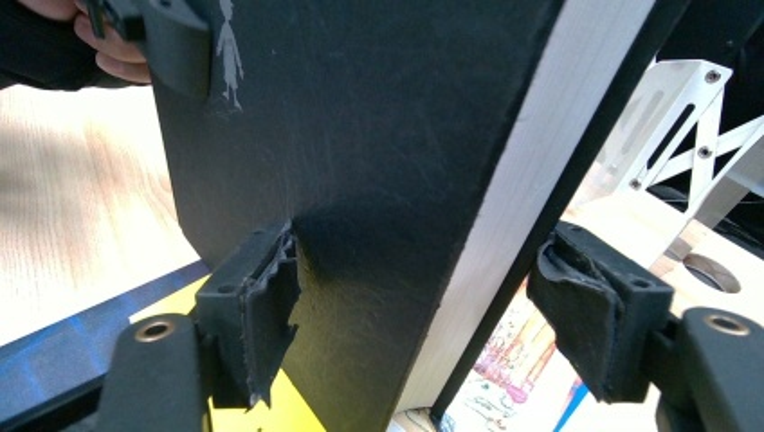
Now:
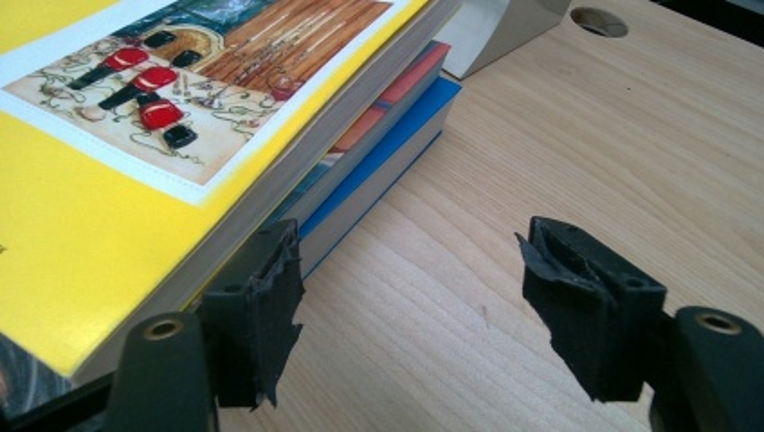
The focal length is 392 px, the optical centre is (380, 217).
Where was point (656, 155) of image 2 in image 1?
out of view
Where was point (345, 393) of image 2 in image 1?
out of view
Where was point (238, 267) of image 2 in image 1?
on the gripper
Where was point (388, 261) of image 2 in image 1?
out of view
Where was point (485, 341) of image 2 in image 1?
out of view
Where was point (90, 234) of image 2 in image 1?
out of view
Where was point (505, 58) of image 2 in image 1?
hidden
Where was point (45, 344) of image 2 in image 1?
out of view
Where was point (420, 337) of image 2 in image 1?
out of view
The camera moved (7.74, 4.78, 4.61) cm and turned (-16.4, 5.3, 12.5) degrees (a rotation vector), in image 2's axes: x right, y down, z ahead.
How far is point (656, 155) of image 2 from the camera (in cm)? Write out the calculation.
Same point in image 1: out of view, so can't triangulate
Estimated depth ≈ 23.4 cm
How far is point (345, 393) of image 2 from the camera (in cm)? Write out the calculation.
Same point in image 1: out of view, so can't triangulate
Estimated depth ≈ 13.8 cm
